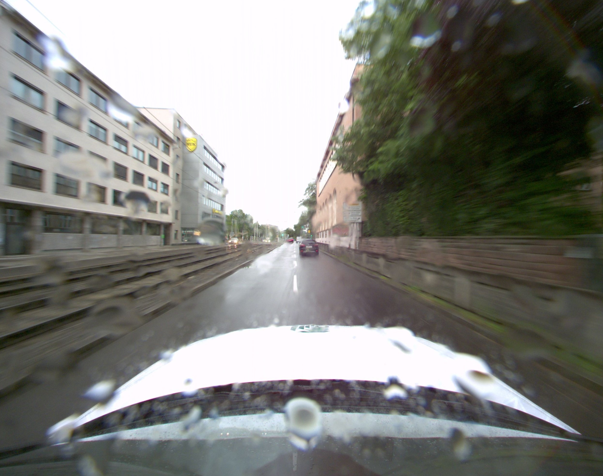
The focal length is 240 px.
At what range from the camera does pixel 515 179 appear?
6296 mm

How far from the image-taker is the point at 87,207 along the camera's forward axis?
2267cm

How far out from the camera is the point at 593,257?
184 inches

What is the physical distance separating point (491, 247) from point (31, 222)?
2799cm

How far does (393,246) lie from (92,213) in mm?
26804

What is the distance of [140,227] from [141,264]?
20359mm

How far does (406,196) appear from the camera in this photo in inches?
449

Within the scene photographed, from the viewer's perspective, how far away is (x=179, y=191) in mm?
40198

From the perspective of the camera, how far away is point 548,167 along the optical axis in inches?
241

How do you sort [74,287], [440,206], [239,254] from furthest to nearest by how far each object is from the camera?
[239,254], [440,206], [74,287]

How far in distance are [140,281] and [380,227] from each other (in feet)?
42.5

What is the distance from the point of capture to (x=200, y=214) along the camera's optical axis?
138 ft

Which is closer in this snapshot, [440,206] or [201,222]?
[440,206]

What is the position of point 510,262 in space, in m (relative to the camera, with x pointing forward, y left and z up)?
(5.61, -5.10, -0.59)

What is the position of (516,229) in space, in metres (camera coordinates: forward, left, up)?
(6.00, -5.61, 0.23)

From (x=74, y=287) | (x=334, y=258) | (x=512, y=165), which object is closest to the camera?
(x=512, y=165)

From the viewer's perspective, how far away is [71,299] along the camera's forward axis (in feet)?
19.0

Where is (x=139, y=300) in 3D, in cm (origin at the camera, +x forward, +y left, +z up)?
(565, 381, -145)

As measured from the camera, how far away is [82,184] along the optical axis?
22059 millimetres

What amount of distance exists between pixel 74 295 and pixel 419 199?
1217 centimetres

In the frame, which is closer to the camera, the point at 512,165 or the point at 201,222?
the point at 512,165

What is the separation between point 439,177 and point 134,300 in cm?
1046
